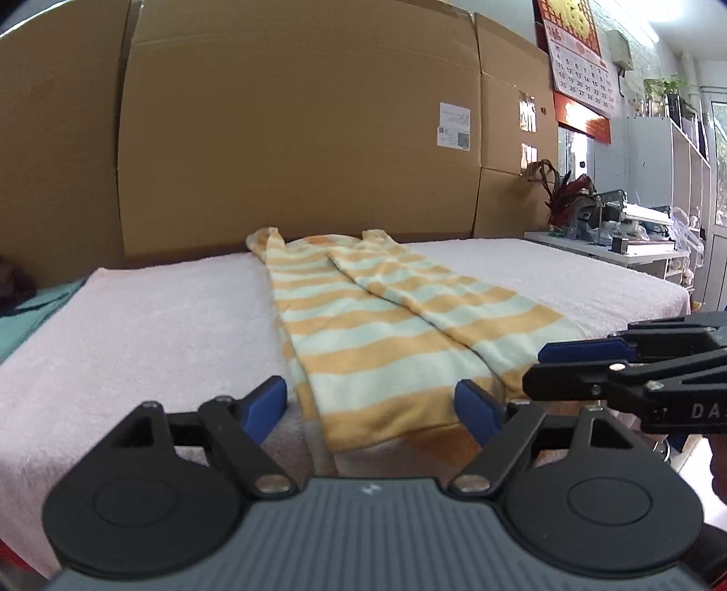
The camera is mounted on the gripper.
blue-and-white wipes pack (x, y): not found
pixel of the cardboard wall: (296, 137)
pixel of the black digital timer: black digital timer not found
